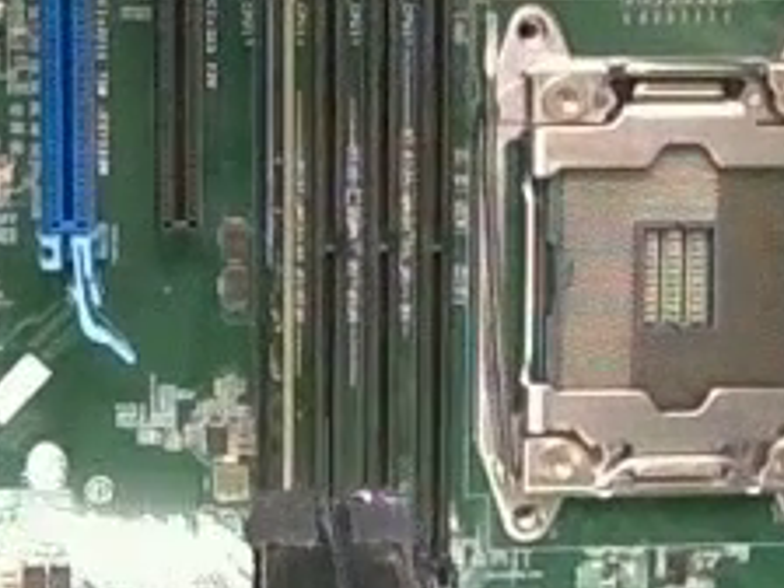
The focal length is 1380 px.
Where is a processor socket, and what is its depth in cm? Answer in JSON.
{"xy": [677, 204], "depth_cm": 26.2}
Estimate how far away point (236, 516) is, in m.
0.264
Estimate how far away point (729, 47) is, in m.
0.264
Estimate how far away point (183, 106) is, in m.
0.258
